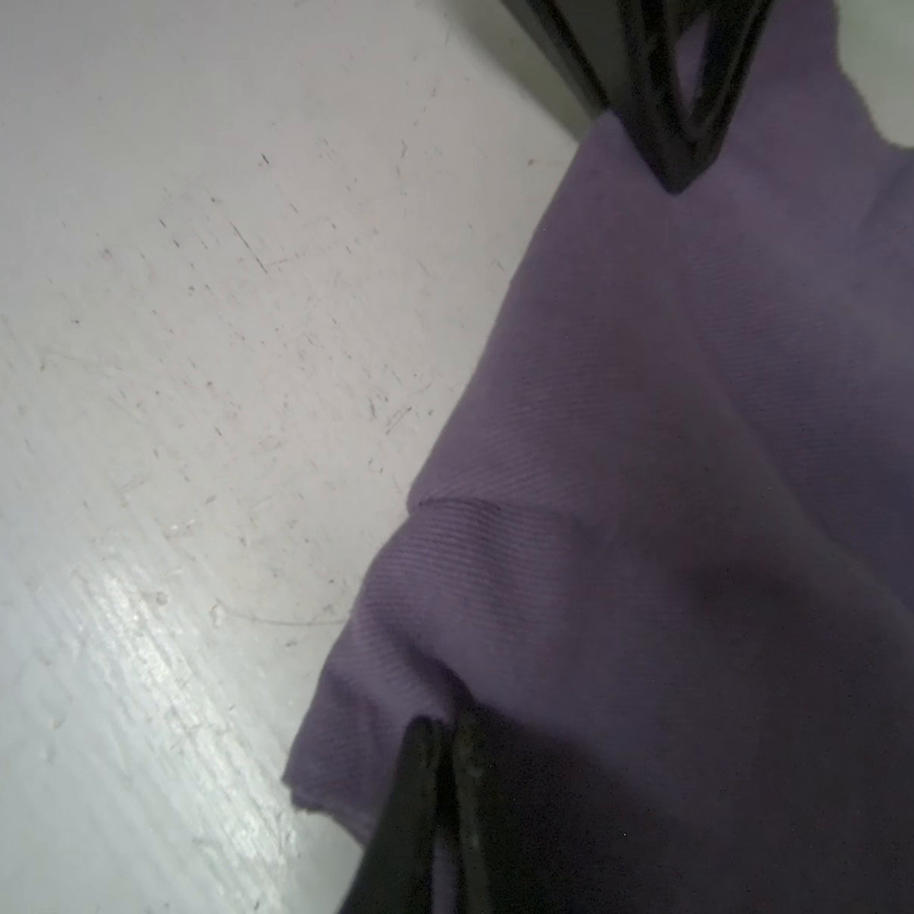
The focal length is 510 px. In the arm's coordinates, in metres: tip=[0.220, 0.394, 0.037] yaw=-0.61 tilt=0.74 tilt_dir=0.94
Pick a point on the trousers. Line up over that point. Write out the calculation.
Trousers: pixel (825, 474)
Going straight down, the gripper lands at: (447, 745)
Offset right in the image ~ 0.094 m
Offset up in the image ~ 0.054 m
Image right, in the arm's axes = (cos(yaw), sin(yaw)) = (cos(-0.61), sin(-0.61)) = (0.820, -0.573)
Image up, in the arm's axes = (-sin(yaw), cos(yaw)) = (0.573, 0.820)
Move = offset right * image right + offset up * image up = 0.094 * (0.820, -0.573) + 0.054 * (0.573, 0.820) = (0.108, -0.010) m
New position = tip + move = (0.220, 0.394) + (0.108, -0.010) = (0.328, 0.384) m
Distance to move = sqrt(0.108**2 + (-0.010)**2) = 0.108 m
Lined up already (within 0.02 m)? 0.108 >= 0.02, so no
